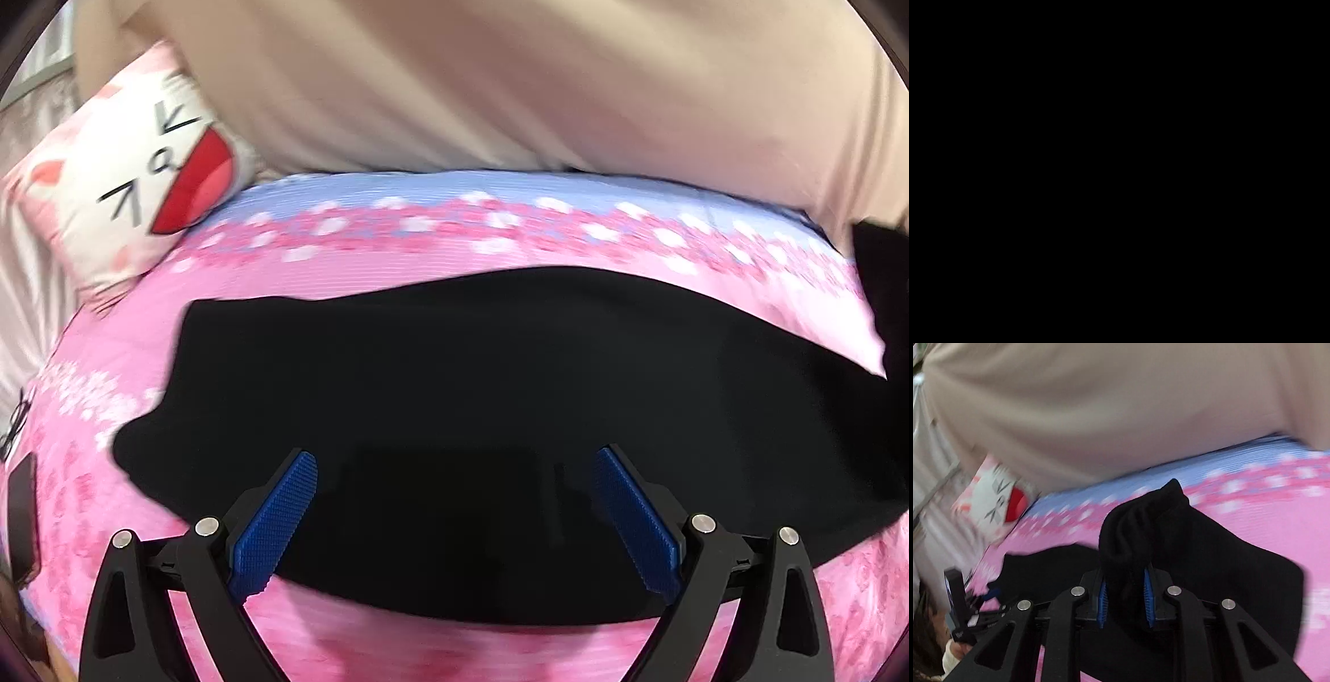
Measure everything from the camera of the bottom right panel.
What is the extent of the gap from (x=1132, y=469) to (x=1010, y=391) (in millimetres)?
381

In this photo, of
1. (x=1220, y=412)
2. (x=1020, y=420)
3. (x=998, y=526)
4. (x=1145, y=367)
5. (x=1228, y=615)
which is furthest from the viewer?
(x=998, y=526)

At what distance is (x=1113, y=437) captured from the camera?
368mm

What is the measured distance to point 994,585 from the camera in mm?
407

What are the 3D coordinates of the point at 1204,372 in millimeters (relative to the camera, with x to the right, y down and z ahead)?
(130, -225, 198)

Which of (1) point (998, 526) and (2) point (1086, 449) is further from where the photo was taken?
(1) point (998, 526)

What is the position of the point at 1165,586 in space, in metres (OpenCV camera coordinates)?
(0.022, 0.038, 0.084)

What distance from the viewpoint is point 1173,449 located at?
0.370 metres

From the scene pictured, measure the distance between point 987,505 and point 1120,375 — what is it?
73.7 cm

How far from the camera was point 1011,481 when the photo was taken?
0.686m

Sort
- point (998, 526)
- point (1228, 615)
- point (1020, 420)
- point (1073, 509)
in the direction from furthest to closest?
point (998, 526), point (1073, 509), point (1020, 420), point (1228, 615)

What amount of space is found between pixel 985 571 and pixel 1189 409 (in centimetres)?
84.0

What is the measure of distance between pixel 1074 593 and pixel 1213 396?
1.106 feet

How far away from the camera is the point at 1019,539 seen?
55.3 cm

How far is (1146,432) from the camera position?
1.119 feet

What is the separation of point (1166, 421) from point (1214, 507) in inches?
7.29

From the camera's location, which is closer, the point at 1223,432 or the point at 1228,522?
the point at 1228,522

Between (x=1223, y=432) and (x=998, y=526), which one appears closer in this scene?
(x=1223, y=432)

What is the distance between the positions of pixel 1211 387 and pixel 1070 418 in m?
0.283

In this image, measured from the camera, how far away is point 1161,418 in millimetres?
301

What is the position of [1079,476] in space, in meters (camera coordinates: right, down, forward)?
(-0.126, -0.108, 0.517)

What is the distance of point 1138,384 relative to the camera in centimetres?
24.7

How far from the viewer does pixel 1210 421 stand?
11.20 inches
